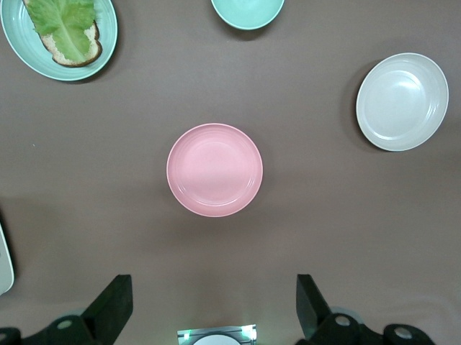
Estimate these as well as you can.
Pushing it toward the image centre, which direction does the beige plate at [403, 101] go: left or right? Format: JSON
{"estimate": "left"}
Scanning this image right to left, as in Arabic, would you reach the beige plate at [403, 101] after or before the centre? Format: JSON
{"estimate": "before"}
